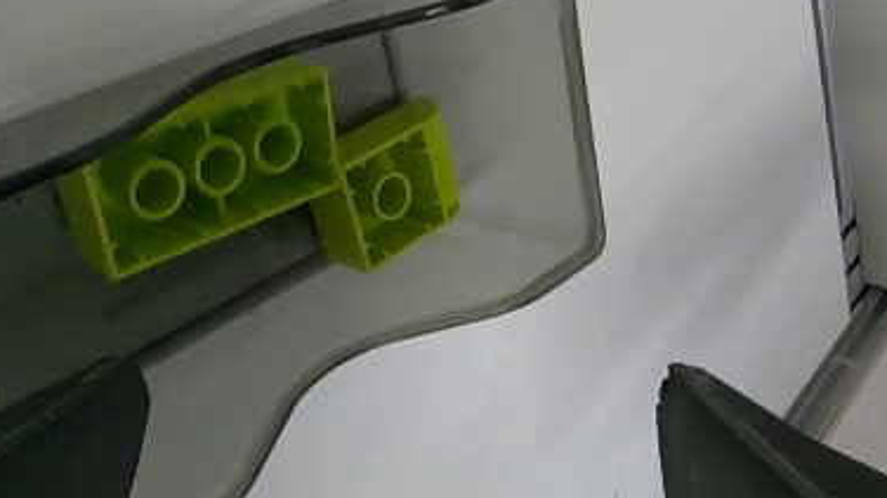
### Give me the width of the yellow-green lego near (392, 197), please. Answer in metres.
~0.043 m.

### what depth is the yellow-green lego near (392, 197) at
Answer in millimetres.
~259 mm.

